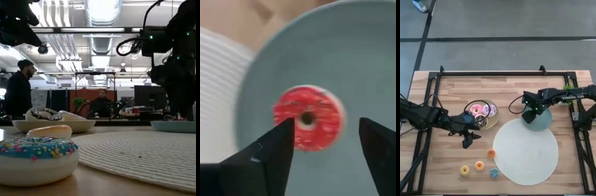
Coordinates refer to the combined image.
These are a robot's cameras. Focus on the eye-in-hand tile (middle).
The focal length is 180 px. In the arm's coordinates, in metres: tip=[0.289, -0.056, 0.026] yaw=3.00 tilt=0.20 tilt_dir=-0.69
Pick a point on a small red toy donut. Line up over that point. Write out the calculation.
Small red toy donut: pixel (308, 117)
Where the gripper would land: (333, 117)
Gap right in the picture ≈ -0.017 m
Gap up in the picture ≈ 0.000 m
Picture right, in the arm's axes = (cos(yaw), sin(yaw)) = (cos(3.00), sin(3.00)) = (-0.990, 0.141)
Picture up, in the arm's axes = (-sin(yaw), cos(yaw)) = (-0.141, -0.990)
Move = gap right · picture right + gap up · picture up = -0.017 · (-0.990, 0.141) + 0.000 · (-0.141, -0.990) = (0.017, -0.002) m
Goal = tip + move = (0.289, -0.056) + (0.017, -0.002) = (0.306, -0.058) m
Length of the move = √(0.017² + (-0.002)²) = 0.017 m
Lined up already (within 0.02 m)? 0.017 < 0.02, so yes
